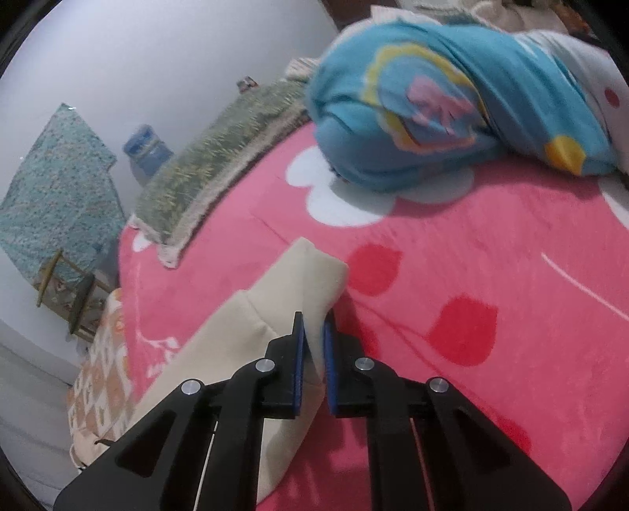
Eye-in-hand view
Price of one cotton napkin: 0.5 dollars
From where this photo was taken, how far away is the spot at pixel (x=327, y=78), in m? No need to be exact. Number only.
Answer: 0.17
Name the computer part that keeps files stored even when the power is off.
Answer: The storage drive, such as an SSD
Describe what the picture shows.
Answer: A black two-fingered gripper holds a cream cloth over a pink bed cover with a floral pattern, with a bundled blue fabric, a green pillow-like cushion and a chair further back.
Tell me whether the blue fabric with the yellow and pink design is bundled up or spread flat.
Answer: Bundled up
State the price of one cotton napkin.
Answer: One cotton napkin costs 0.5 dollars.
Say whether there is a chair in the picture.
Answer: Yes, there is a chair on the left side in the background.
